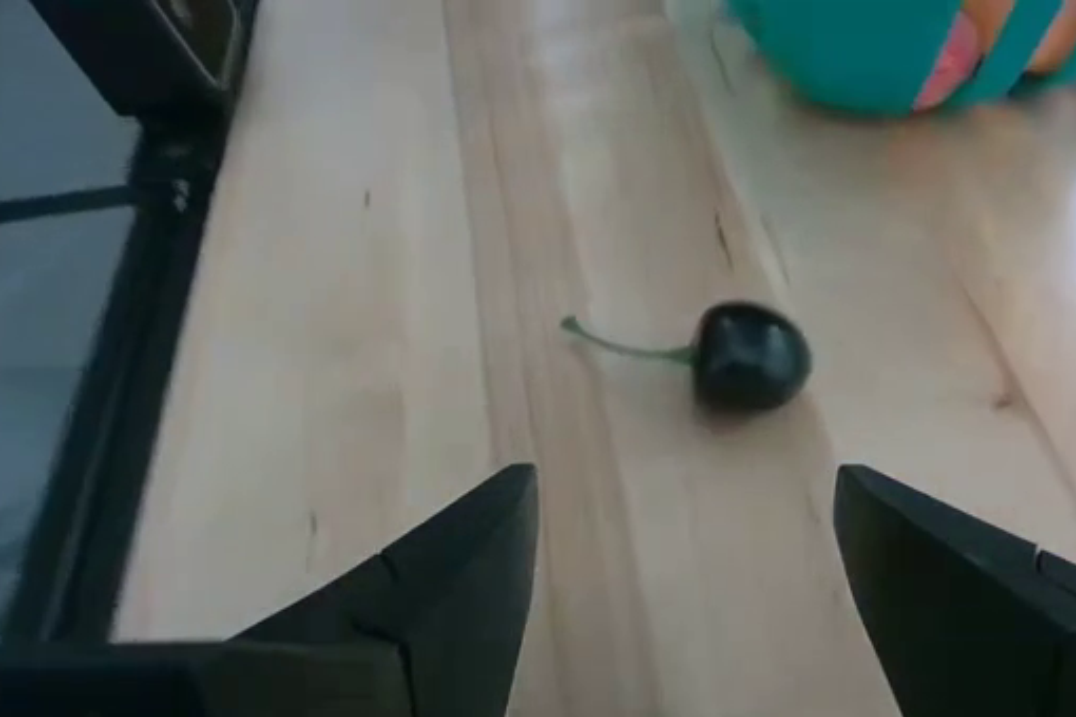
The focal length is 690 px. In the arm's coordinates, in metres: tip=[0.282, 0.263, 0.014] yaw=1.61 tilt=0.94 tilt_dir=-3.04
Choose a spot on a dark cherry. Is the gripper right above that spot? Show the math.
Dark cherry: at (750, 357)
Going straight down, the gripper lands at: (707, 550)
Gap right in the image: about 0.009 m
Gap up in the image: about 0.033 m
Image right, in the arm's axes = (cos(yaw), sin(yaw)) = (cos(1.61), sin(1.61)) = (-0.039, 0.999)
Image up, in the arm's axes = (-sin(yaw), cos(yaw)) = (-0.999, -0.039)
Move = gap right * image right + gap up * image up = 0.009 * (-0.039, 0.999) + 0.033 * (-0.999, -0.039) = (-0.033, 0.008) m
New position = tip + move = (0.282, 0.263) + (-0.033, 0.008) = (0.249, 0.271) m
Length of the move = sqrt((-0.033)^2 + 0.008^2) = 0.034 m
Lined up (within 0.02 m)? 0.034 >= 0.02, so no
